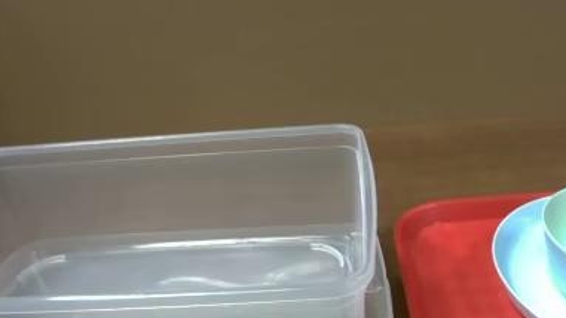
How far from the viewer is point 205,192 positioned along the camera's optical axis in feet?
1.286

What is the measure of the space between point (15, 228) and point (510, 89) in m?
0.545

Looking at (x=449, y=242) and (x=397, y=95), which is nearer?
(x=449, y=242)

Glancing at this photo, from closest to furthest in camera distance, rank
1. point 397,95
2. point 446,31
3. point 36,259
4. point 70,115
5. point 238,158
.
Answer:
point 238,158 < point 36,259 < point 446,31 < point 397,95 < point 70,115

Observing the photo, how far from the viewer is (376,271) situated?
241 mm

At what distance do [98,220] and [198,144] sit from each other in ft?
0.422

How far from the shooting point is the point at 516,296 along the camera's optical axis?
0.960 feet

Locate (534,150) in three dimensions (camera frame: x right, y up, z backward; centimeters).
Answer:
(27.6, 0.9, -50.5)

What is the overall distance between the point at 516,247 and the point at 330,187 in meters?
0.151

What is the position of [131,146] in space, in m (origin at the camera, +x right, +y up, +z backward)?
(-0.114, 0.009, -0.384)

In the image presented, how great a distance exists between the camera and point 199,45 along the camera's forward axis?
23.01 inches

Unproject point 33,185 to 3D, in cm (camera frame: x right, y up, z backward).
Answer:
(-20.5, -2.3, -42.1)

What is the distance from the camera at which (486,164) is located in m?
0.492

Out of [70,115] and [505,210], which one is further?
[70,115]

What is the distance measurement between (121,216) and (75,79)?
0.270m

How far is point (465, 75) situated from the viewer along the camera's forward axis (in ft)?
1.856

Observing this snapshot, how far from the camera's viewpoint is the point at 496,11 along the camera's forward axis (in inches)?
20.87

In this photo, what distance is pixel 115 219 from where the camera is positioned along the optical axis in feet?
1.396

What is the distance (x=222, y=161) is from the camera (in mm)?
373

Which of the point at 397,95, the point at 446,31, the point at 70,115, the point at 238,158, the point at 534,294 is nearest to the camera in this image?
the point at 534,294

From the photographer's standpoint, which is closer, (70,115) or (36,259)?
(36,259)

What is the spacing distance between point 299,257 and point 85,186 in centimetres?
18.5

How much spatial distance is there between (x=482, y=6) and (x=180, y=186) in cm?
38.5
